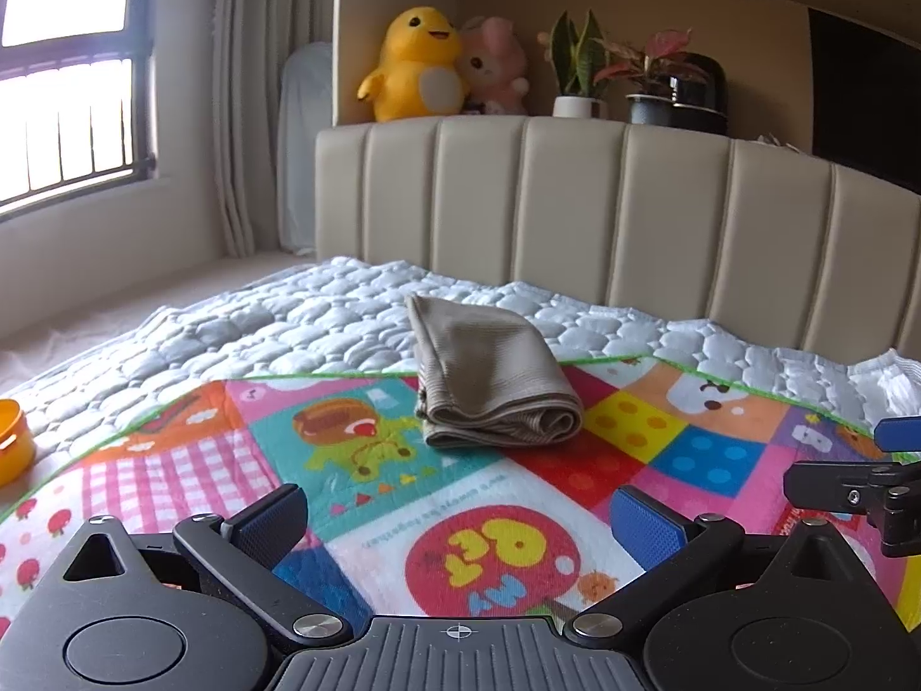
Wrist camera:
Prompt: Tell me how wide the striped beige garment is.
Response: It measures about 0.148 metres.

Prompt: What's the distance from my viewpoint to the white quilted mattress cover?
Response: The white quilted mattress cover sits about 0.763 metres away.

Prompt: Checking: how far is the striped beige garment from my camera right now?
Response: 0.476 metres from the camera.

